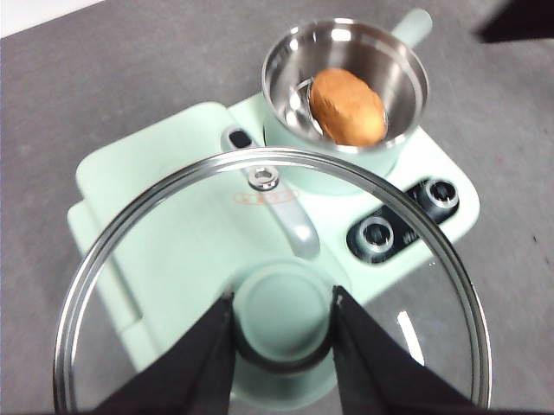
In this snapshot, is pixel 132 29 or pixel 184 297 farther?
pixel 132 29

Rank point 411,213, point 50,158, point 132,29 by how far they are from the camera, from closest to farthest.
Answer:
point 411,213, point 50,158, point 132,29

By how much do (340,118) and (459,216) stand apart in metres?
0.163

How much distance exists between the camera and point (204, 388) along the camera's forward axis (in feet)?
0.285

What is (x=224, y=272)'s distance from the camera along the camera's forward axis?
32.9cm

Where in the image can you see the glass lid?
[130,233]

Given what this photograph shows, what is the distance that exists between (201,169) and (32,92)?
480 millimetres

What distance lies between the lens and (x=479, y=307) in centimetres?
15.2

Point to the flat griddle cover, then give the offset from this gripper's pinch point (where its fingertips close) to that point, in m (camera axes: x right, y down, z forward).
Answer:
(165,252), offset (-0.103, 0.009, 0.218)

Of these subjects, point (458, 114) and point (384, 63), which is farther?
point (458, 114)

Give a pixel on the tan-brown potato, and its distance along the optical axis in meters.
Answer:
[347, 105], 0.364 meters

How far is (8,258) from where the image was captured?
425 mm

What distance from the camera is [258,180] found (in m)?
0.178

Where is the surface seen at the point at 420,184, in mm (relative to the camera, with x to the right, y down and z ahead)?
(144, -25, 416)

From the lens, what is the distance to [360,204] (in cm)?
40.6

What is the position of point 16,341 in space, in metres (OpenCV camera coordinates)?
(-0.263, 0.133, 0.389)

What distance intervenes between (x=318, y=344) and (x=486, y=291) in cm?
39.5

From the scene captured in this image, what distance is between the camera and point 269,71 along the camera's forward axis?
0.368 meters

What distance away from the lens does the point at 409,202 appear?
0.550 feet

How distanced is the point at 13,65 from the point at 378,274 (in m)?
0.553
